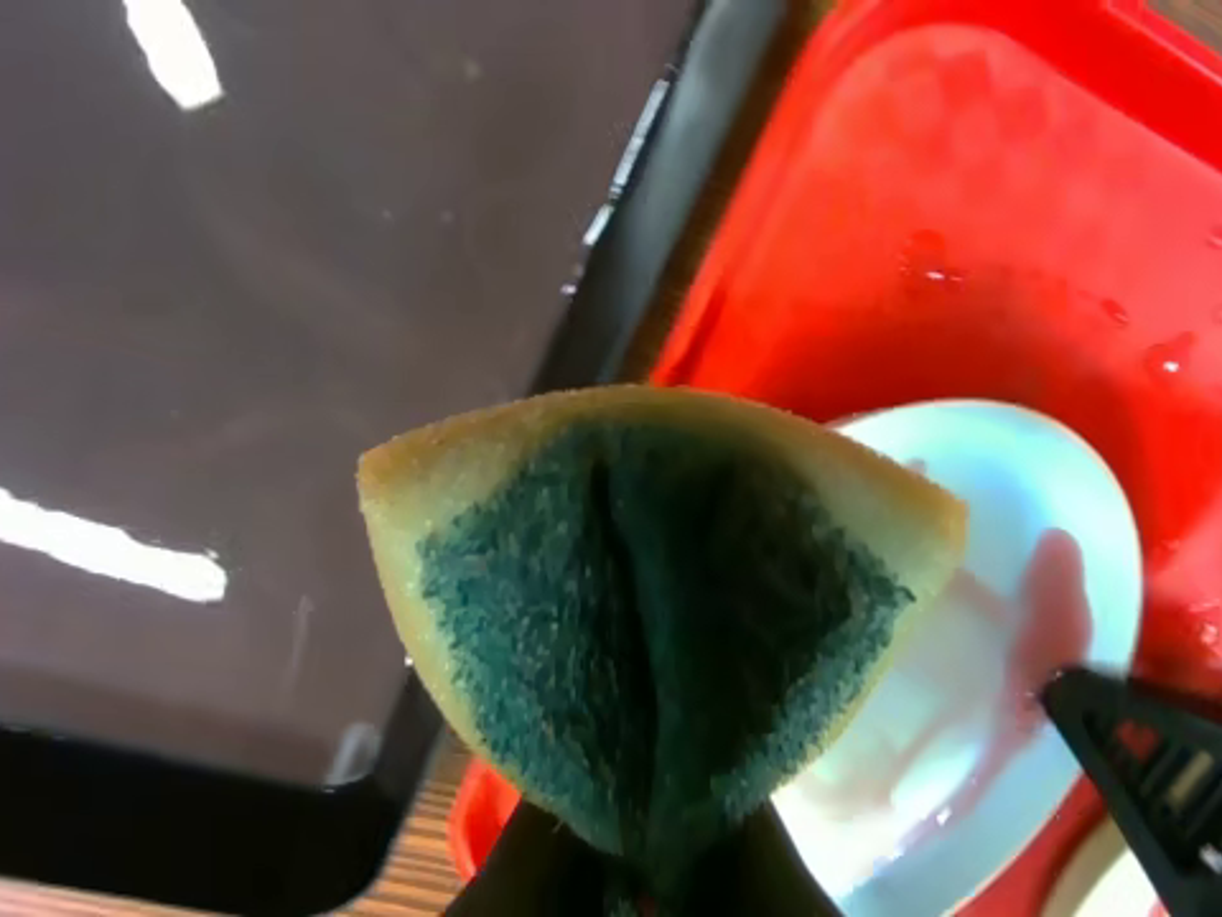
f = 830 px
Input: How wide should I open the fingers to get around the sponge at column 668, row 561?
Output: About 4.6cm across.
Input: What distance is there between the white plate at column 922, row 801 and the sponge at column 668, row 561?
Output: About 24.9cm.
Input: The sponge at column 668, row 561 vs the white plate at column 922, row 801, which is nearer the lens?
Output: The sponge, it seems.
